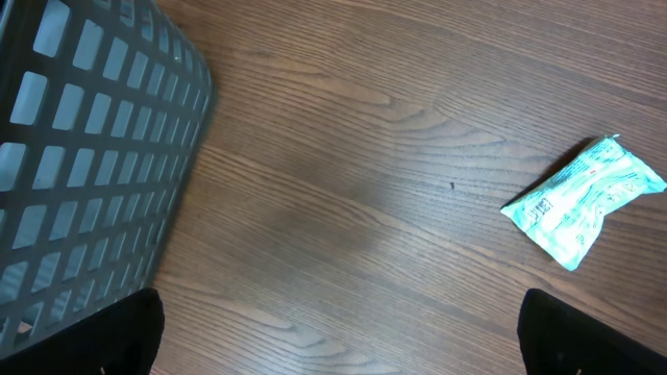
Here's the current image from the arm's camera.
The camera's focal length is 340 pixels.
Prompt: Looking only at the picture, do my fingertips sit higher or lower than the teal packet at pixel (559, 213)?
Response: Lower.

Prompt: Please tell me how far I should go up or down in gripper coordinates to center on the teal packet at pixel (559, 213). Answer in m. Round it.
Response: 0.10 m down.

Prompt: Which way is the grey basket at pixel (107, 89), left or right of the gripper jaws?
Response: Left.

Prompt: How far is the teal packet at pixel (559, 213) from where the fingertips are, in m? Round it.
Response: 0.33 m.

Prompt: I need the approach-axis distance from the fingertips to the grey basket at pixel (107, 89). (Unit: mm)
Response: 153 mm.

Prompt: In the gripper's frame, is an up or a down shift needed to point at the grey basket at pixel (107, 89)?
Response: Up.

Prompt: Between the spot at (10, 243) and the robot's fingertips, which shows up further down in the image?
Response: The robot's fingertips.

